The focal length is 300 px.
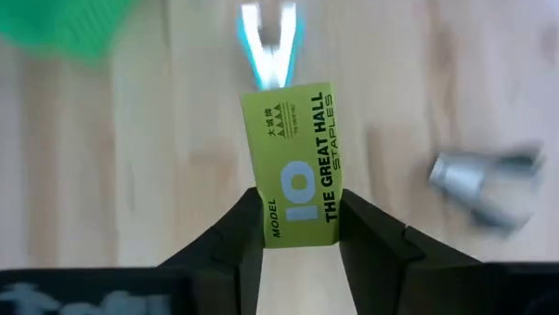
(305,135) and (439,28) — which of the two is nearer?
(305,135)

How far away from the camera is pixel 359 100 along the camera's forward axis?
0.209 meters

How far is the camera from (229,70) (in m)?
0.219

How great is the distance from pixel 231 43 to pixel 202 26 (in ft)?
0.087

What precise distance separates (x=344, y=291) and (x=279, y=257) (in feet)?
0.156

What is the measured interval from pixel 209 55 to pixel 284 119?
0.157 meters

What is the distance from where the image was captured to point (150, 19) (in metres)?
0.228

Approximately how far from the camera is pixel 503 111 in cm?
20.0

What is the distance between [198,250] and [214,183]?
152 millimetres

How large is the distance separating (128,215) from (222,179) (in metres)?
0.074

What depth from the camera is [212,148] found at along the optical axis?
0.215 meters

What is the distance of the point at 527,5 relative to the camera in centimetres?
20.5

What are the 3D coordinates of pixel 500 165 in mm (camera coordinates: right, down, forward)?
(145, 5, 197)

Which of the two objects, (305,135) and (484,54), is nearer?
(305,135)

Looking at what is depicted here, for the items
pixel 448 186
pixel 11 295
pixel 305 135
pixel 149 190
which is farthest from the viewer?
pixel 149 190

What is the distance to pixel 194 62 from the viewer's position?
0.222 m

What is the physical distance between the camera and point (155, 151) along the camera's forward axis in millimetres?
219

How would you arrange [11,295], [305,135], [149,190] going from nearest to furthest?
[11,295], [305,135], [149,190]

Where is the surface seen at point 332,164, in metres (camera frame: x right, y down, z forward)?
(0.016, 0.002, 0.090)

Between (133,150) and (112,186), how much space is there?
0.031 m

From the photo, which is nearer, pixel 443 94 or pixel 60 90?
pixel 443 94

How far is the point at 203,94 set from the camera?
0.719 ft

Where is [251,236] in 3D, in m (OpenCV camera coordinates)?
(-0.007, 0.019, 0.073)
